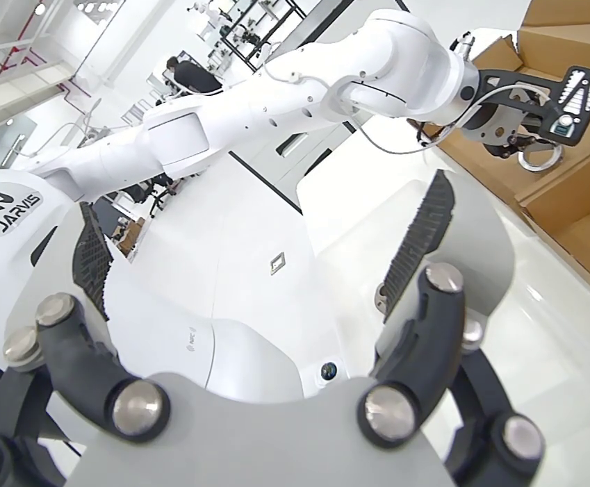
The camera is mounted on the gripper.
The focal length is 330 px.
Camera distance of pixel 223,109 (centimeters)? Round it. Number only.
40

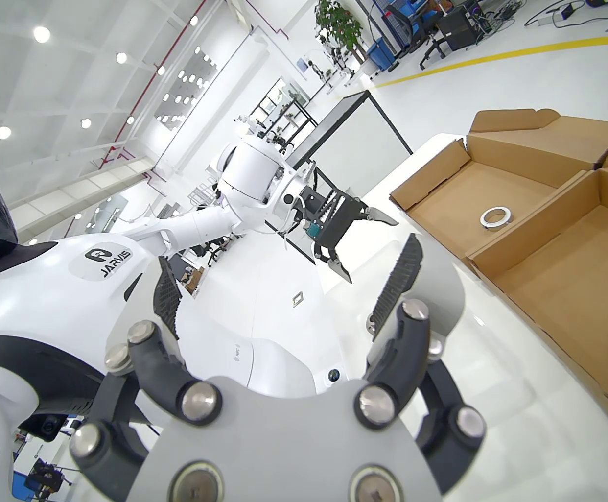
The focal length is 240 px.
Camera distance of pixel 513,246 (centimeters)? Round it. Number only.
36

